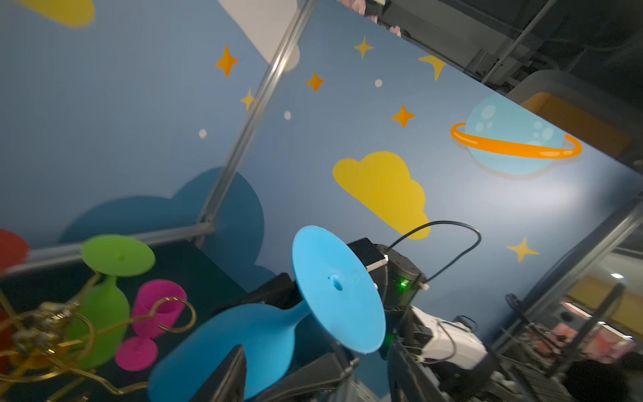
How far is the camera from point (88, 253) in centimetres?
27.1

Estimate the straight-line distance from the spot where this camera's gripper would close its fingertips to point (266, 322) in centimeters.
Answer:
7.1

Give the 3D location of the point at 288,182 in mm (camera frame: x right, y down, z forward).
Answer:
(-99, -134, 802)

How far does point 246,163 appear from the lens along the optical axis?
2.751 ft

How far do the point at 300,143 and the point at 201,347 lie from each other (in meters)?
0.70

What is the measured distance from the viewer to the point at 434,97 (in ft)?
2.13

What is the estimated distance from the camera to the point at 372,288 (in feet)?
0.53

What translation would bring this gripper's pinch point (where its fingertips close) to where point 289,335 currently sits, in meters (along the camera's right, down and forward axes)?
(-0.018, 0.022, 0.063)

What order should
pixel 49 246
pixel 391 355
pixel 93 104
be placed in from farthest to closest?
pixel 49 246, pixel 93 104, pixel 391 355

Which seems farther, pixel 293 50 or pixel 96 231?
pixel 293 50

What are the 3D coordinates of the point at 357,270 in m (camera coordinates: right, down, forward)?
(0.030, 0.033, 0.165)

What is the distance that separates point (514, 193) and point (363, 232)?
1.396 ft

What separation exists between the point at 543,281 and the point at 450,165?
38.6 cm

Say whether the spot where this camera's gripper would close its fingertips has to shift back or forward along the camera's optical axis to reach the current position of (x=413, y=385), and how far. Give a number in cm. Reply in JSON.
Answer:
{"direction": "back", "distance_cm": 2.7}

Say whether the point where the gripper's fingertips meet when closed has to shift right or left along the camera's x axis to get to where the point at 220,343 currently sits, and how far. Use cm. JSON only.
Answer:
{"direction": "left", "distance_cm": 6.3}

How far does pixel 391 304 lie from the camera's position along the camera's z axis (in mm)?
259

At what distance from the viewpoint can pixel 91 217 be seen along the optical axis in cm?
53.9

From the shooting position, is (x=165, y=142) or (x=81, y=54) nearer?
(x=81, y=54)

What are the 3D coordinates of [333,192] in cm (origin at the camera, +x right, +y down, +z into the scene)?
(5.5, -9.6, 76.2)

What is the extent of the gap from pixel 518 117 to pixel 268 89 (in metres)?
0.73

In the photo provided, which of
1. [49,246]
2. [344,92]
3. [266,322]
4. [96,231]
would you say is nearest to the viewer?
[266,322]

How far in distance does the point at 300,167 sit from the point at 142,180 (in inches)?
17.70

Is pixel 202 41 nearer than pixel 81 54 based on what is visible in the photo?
No

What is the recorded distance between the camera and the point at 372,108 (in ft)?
2.29

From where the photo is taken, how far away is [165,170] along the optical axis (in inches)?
25.10

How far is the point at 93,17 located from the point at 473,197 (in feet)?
2.92

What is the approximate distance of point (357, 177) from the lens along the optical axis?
2.409 ft
